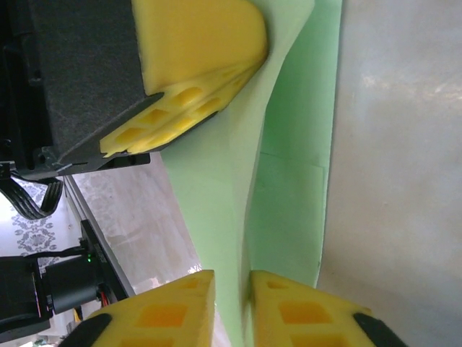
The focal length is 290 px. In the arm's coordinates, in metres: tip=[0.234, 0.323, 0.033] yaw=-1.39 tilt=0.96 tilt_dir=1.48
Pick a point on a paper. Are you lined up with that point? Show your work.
Paper: pixel (216, 195)
Going straight down, the gripper lands at: (277, 264)
Offset right in the picture ≈ -0.035 m
Offset up in the picture ≈ 0.019 m
Picture right, in the arm's axes = (cos(yaw), sin(yaw)) = (cos(-1.39), sin(-1.39)) = (0.180, -0.984)
Picture up, in the arm's axes = (-sin(yaw), cos(yaw)) = (0.984, 0.180)
Move = offset right × picture right + offset up × picture up = -0.035 × (0.180, -0.984) + 0.019 × (0.984, 0.180) = (0.012, 0.038) m
Goal = tip + move = (0.234, 0.323) + (0.012, 0.038) = (0.246, 0.361) m
Distance to move = √(0.012² + 0.038²) = 0.040 m
Lined up (within 0.02 m)? 0.040 ≥ 0.02, so no
